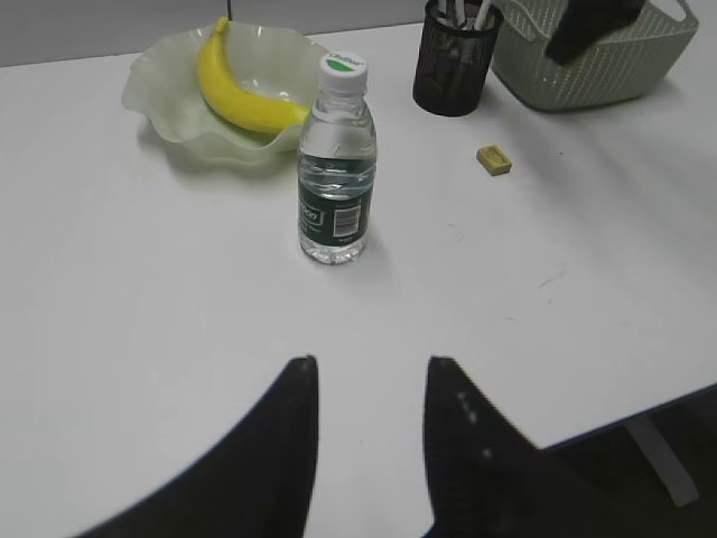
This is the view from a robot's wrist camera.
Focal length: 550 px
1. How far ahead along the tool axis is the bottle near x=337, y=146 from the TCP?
about 27.6 centimetres
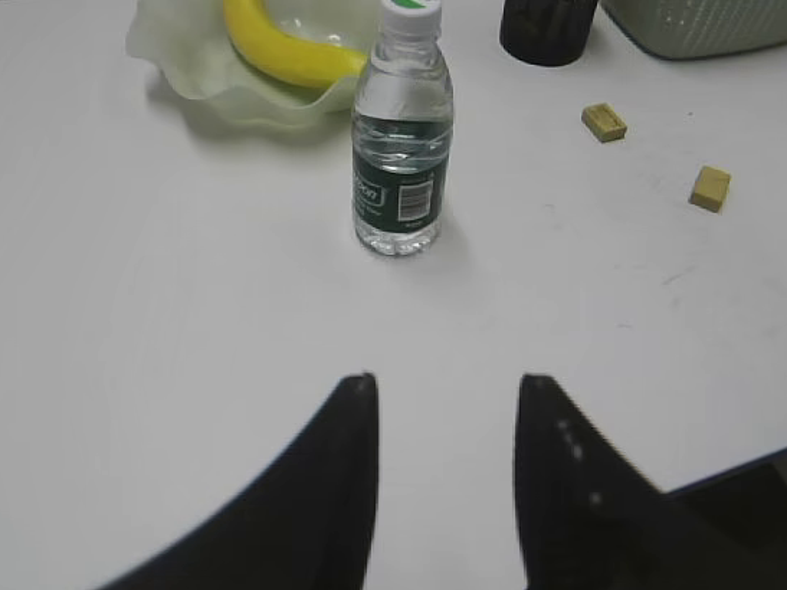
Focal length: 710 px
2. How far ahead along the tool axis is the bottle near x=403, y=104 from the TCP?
about 27.6 centimetres
